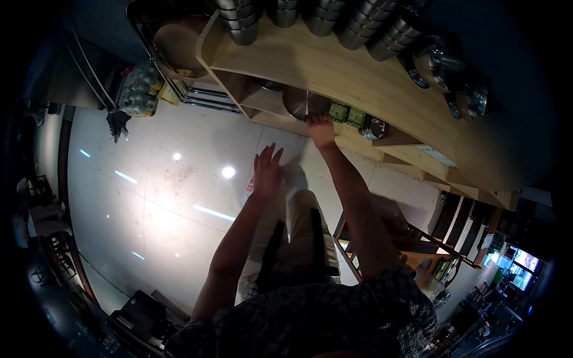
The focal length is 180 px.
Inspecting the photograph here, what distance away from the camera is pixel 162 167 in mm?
1116

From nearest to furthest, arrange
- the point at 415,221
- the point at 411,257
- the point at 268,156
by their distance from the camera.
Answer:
the point at 268,156
the point at 411,257
the point at 415,221

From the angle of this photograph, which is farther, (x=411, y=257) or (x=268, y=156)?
(x=411, y=257)

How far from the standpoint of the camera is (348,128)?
69.6cm

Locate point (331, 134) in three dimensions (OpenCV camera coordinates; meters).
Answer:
(0.133, -0.113, 0.521)

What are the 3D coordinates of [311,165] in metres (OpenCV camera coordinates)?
(0.161, -0.046, 1.161)

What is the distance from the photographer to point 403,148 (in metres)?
0.771

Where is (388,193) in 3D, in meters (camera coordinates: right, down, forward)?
(0.763, 0.154, 1.206)

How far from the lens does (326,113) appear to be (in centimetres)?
58.2

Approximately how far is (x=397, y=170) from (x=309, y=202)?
90.2 cm

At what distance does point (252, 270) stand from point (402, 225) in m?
1.299

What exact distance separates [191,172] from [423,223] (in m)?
2.033

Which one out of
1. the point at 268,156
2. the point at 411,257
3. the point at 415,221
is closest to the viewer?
the point at 268,156

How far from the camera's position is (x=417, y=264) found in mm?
612

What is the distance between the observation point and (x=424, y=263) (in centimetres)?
64.2

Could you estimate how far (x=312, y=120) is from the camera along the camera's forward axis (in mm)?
552

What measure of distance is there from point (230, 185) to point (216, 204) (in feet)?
0.542

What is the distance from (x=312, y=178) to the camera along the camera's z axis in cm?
114.5

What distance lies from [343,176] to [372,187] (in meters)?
0.905

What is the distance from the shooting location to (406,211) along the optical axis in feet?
4.114

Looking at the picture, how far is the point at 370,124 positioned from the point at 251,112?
0.641 meters
